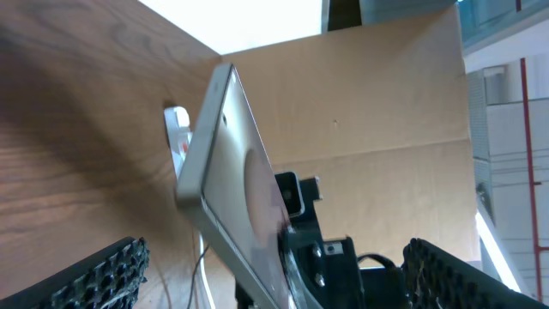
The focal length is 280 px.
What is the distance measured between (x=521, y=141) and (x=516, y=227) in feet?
2.580

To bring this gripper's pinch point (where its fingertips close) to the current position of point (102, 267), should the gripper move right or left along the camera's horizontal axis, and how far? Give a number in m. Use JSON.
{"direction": "left", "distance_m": 0.046}

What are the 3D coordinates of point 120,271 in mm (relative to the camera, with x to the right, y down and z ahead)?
(-47, 35, 84)

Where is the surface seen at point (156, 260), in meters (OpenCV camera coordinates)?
(-0.213, 0.187, 0.490)

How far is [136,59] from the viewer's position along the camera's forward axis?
20.18 inches

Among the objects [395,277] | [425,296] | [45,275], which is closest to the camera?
[425,296]

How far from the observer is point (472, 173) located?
2.821 ft

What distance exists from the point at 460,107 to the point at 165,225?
0.879 m

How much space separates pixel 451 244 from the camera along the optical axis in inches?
35.21

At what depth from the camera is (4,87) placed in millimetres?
284

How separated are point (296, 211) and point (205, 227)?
0.180 m

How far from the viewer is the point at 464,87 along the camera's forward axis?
83.4cm

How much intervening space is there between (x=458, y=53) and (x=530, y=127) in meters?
2.228

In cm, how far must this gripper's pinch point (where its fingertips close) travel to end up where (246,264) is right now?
1.3

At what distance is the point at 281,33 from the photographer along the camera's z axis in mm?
864

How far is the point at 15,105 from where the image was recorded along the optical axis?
29.2 cm

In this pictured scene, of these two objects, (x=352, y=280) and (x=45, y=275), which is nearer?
(x=352, y=280)

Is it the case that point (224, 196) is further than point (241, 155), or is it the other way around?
point (241, 155)

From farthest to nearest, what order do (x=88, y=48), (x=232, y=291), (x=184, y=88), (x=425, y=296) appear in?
1. (x=232, y=291)
2. (x=184, y=88)
3. (x=88, y=48)
4. (x=425, y=296)

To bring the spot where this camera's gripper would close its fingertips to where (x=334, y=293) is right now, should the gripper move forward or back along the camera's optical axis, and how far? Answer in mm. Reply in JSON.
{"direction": "forward", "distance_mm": 122}

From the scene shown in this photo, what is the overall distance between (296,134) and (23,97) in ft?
2.448

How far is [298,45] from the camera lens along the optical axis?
0.928 meters

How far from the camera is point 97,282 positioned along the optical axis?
73 millimetres

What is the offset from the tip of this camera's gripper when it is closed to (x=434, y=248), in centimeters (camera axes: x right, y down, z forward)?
(4.9, -0.5, -1.0)

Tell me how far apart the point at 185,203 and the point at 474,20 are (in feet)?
10.448

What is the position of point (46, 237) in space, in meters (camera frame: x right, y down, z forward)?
(-0.255, 0.091, 0.306)

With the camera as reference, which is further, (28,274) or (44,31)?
(44,31)
